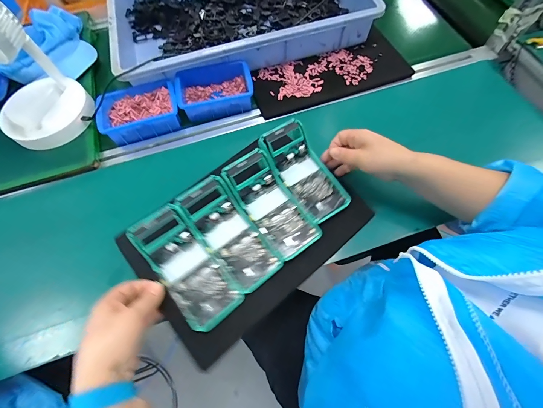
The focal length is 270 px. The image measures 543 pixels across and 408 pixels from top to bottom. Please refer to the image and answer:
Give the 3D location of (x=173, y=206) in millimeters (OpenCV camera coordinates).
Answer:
(-143, 4, 390)

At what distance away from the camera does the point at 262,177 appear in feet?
1.412

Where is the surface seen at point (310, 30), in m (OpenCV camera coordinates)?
(0.076, -0.339, 0.522)

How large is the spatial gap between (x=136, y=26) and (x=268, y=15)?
12.58 inches

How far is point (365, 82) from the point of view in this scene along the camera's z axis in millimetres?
553

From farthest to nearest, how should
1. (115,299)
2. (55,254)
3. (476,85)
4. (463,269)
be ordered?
(476,85) > (55,254) > (115,299) > (463,269)

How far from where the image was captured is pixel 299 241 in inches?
16.09

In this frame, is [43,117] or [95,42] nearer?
[43,117]

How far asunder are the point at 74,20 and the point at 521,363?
89.5 cm

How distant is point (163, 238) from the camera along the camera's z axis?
0.376m

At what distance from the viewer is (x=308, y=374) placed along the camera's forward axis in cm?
41.6

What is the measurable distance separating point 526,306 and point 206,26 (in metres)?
0.722

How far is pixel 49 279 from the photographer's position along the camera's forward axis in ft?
1.501

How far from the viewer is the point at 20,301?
43.0cm

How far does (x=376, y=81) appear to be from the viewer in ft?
1.809

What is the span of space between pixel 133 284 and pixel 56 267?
22.9 centimetres

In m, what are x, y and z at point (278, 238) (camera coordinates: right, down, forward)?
(0.011, 0.054, 0.413)

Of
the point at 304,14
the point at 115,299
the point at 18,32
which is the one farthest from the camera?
the point at 304,14

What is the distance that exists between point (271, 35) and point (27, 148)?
0.499 m

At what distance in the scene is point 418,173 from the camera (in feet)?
1.239

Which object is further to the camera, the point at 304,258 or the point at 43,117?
the point at 43,117

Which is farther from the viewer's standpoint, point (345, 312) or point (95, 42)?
point (95, 42)

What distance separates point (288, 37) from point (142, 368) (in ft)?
3.623
